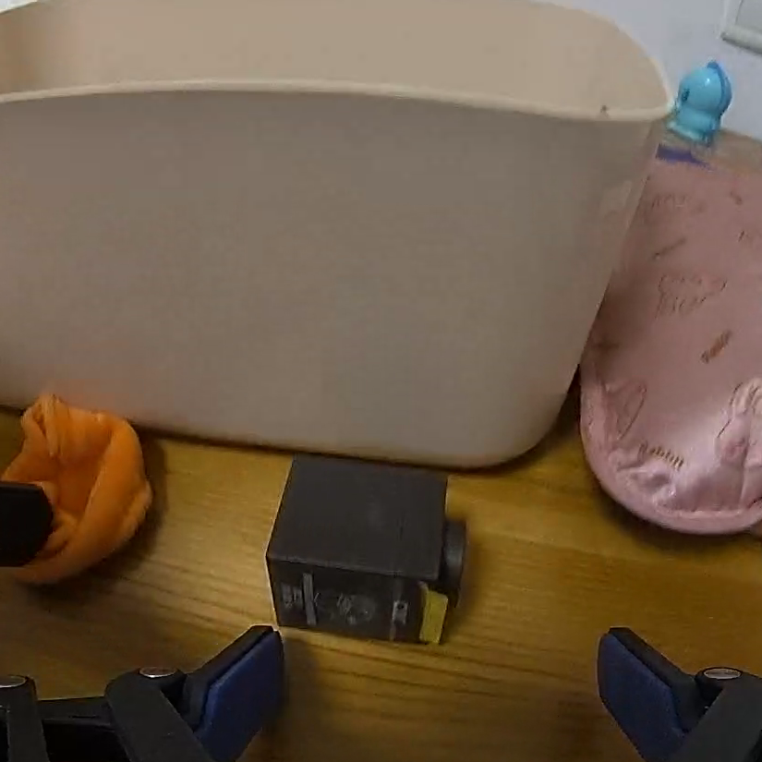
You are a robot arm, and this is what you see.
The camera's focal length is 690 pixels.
With 12 o'clock as straight ahead, which is closer to the direction of the worktop at pixel (548, 572) for a viewer at the camera looking where it looks: 3 o'clock or 9 o'clock?
=> 3 o'clock.
If a pointer moved straight across the picture from left to right, would it pass the dark block at pixel (363, 562) before the worktop at pixel (548, 572)?
=> Yes.
Compared with panning left, does panning the camera right carry more or less chance of the beige bin at pixel (234, 239) blocking the middle of the view?
=> Less.
